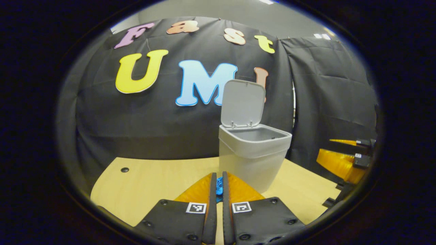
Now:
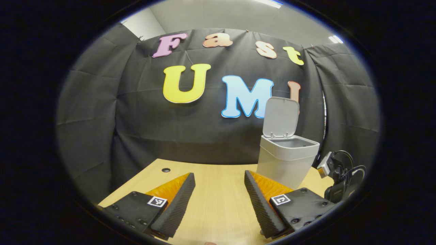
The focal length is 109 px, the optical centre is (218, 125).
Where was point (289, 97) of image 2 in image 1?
[254, 82]
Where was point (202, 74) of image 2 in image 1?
[158, 60]
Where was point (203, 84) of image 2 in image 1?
[157, 70]
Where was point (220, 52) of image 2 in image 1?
[183, 38]
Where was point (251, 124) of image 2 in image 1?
[210, 112]
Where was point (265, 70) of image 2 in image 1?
[230, 55]
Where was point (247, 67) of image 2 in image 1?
[210, 51]
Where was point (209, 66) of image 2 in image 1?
[166, 52]
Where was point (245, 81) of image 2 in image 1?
[205, 66]
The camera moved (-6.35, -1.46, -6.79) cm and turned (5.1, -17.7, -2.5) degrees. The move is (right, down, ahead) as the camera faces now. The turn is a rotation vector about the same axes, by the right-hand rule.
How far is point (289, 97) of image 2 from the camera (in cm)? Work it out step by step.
Match in image 1: (254, 82)
Lens distortion: too large to triangulate
Depth by eye ≈ 64.6 cm
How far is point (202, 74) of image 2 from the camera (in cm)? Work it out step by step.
Match in image 1: (158, 60)
Lens distortion: too large to triangulate
Depth by eye ≈ 62.2 cm
